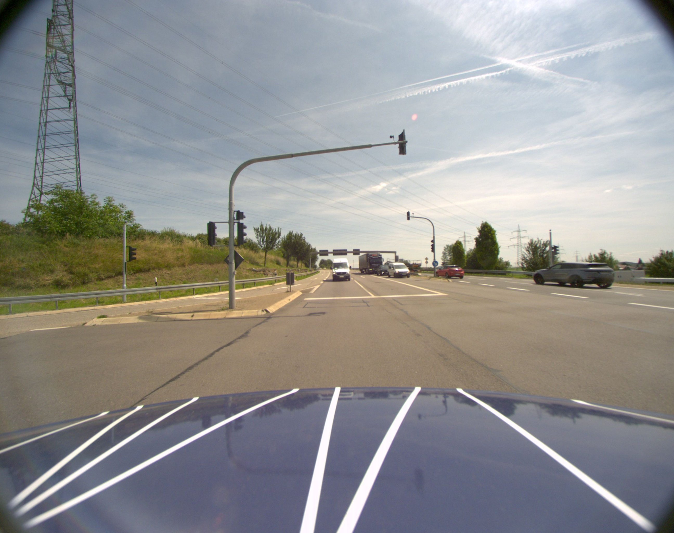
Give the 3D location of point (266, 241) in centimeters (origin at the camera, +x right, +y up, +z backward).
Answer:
(-916, 351, -3023)

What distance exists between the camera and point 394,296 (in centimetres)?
1252

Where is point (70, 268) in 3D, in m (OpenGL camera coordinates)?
(-17.94, 0.02, -15.88)

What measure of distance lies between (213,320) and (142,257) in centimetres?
1620

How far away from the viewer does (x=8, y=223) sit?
21490mm

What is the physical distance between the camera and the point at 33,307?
492 inches

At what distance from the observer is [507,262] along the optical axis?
2420 inches

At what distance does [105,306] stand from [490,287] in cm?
2282

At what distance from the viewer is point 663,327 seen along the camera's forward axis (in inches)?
228

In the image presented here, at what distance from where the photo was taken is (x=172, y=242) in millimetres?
24996

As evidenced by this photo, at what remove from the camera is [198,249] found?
24007 millimetres

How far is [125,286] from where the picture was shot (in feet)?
52.2

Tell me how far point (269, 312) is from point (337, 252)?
7049 centimetres

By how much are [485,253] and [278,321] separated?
141 ft

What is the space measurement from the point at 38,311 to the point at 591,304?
24871 millimetres

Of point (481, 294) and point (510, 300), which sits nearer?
point (510, 300)

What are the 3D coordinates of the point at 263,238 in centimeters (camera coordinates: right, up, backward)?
(-966, 395, -3051)

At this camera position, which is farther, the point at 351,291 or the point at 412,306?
the point at 351,291

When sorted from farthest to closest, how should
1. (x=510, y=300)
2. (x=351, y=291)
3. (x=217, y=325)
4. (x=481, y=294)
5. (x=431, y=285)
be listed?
1. (x=431, y=285)
2. (x=351, y=291)
3. (x=481, y=294)
4. (x=510, y=300)
5. (x=217, y=325)

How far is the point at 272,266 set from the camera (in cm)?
3215

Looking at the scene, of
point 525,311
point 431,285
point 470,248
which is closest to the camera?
point 525,311

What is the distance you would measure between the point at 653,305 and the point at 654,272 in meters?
38.2
